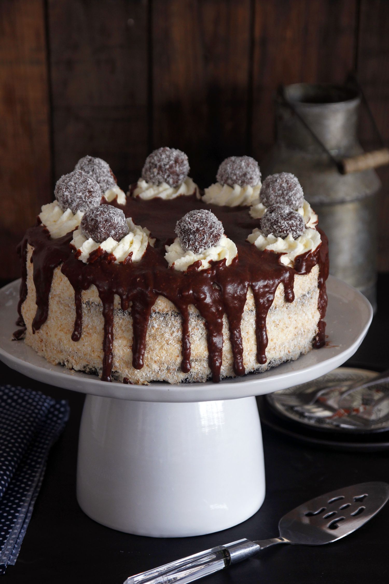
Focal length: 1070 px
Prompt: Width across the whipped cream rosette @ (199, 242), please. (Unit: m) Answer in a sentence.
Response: A grasp on the whipped cream rosette @ (199, 242) requires a jaw opening of about 0.041 meters.

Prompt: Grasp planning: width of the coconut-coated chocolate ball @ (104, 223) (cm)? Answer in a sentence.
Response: The breadth of the coconut-coated chocolate ball @ (104, 223) is about 3.2 centimeters.

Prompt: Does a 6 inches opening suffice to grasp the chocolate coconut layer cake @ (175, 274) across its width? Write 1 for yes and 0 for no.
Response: 0

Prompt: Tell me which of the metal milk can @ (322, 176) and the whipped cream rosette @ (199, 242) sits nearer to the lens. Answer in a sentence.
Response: Measured from the camera, the closer of the metal milk can @ (322, 176) and the whipped cream rosette @ (199, 242) is the whipped cream rosette.

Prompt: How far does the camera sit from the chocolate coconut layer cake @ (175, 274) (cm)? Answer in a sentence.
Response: In this image, the depth of the chocolate coconut layer cake @ (175, 274) is roughly 72.4 centimeters.

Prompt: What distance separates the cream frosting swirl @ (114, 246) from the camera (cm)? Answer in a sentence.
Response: From the viewpoint of this photo, the cream frosting swirl @ (114, 246) is 74.3 centimeters away.

